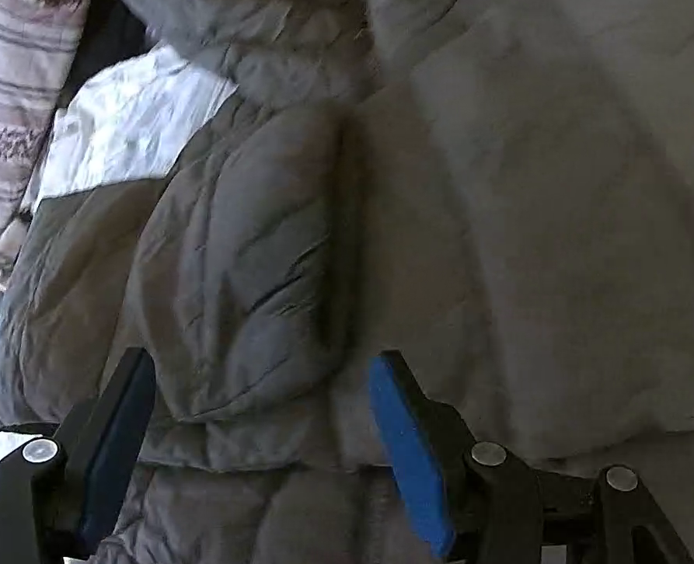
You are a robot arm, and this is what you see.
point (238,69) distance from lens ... 30 cm
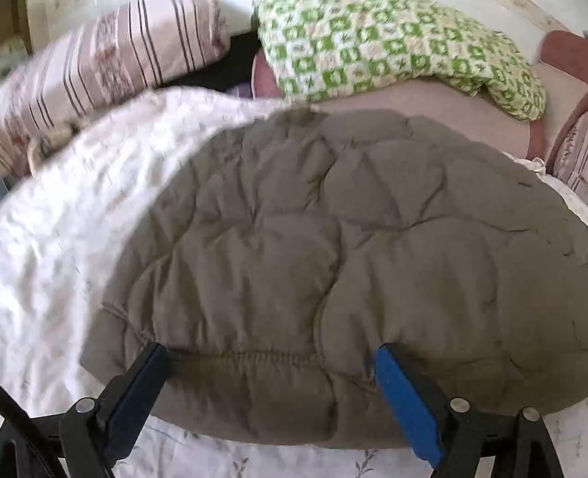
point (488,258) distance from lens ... 15 cm
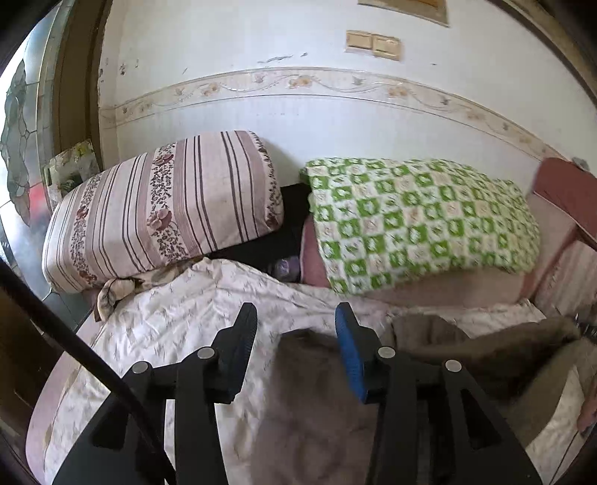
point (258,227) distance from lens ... 52 cm
